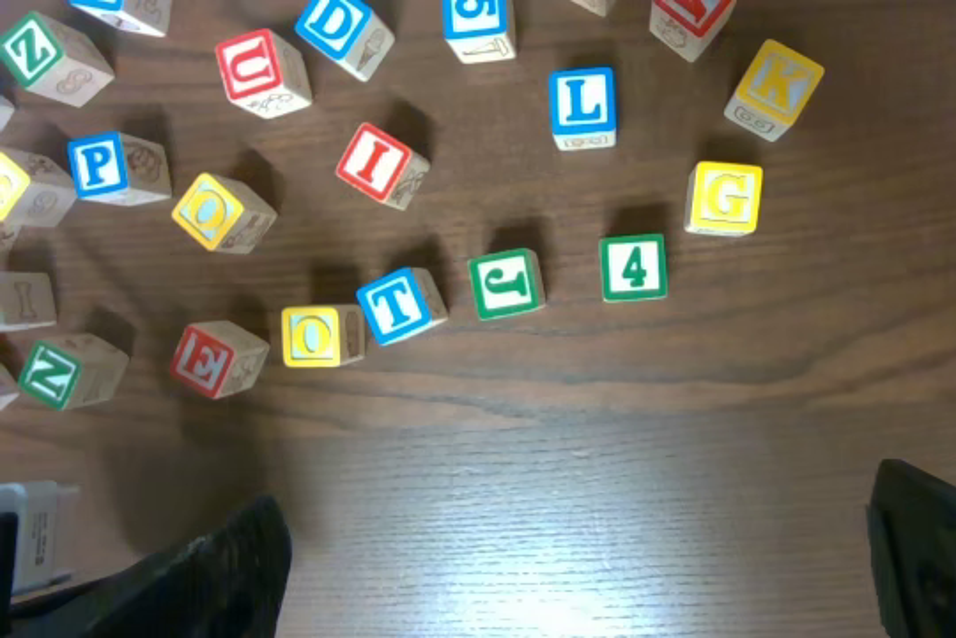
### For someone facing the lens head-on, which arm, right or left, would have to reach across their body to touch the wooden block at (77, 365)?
Left

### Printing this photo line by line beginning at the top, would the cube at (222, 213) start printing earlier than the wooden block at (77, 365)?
Yes

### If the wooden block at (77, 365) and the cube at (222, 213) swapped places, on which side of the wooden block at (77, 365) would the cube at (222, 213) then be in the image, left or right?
Left

